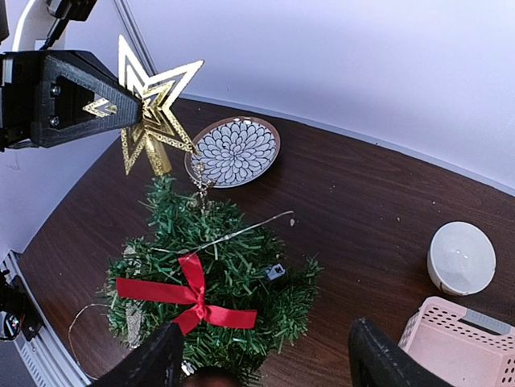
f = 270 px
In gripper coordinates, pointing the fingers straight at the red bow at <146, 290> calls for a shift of 7.4 centimeters to the left and 3.0 centimeters down.
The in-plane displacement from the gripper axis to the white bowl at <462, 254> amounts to 32.0 centimeters to the right and 14.5 centimeters down.
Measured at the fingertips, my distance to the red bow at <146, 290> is 9.5 centimeters.
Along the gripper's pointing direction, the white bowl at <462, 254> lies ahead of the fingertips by 21.8 centimeters.
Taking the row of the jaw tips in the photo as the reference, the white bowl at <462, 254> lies above it.
